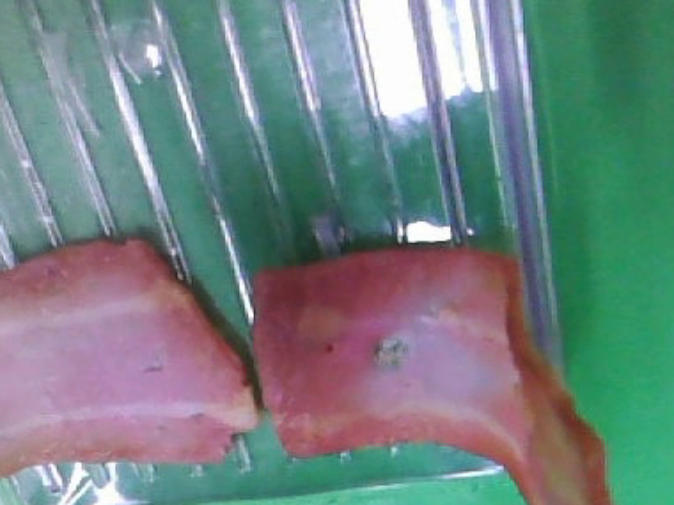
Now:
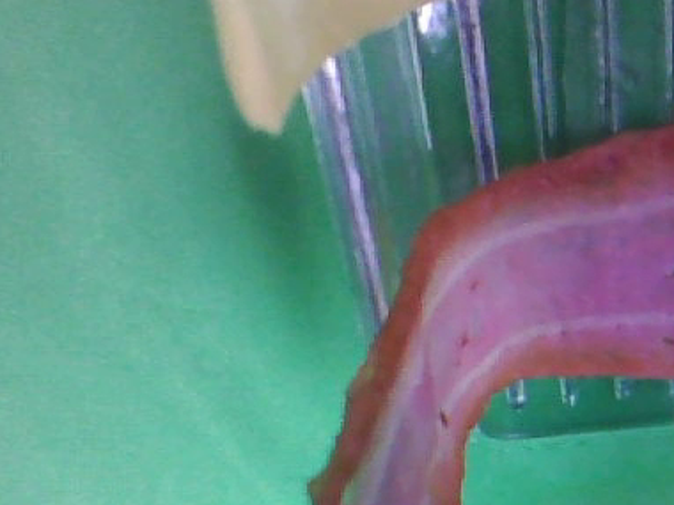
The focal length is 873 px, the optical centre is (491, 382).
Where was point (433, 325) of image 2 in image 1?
out of view
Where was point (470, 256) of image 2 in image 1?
out of view
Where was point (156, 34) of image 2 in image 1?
out of view
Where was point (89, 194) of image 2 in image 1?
out of view
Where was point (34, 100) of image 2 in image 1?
out of view
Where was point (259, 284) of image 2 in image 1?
out of view
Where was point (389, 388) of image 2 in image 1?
out of view
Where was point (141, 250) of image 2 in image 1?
out of view
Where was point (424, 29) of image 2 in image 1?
out of view
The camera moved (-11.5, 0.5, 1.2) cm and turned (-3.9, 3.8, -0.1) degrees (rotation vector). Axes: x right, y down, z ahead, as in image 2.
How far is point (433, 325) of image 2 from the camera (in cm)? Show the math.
In image 1: out of view, so can't triangulate
Depth ≈ 13.8 cm
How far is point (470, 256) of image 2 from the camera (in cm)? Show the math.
In image 1: out of view, so can't triangulate
Depth ≈ 14.6 cm
